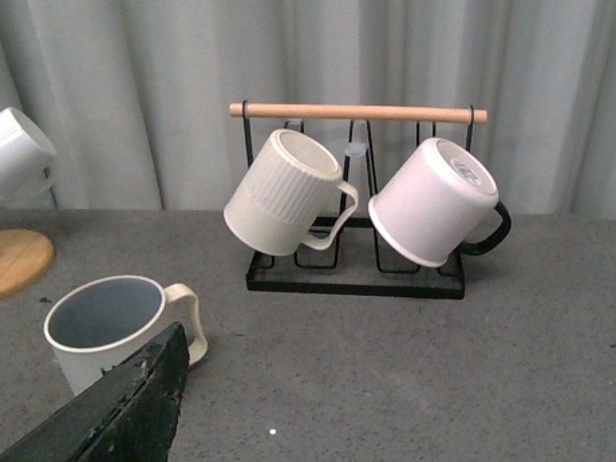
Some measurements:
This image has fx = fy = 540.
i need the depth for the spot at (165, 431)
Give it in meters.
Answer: 0.092 m
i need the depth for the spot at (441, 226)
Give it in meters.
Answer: 0.459 m
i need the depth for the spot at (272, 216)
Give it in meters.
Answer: 0.491 m
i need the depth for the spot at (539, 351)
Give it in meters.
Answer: 0.468 m
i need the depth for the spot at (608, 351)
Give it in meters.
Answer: 0.463 m
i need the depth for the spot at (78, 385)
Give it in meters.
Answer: 0.389 m
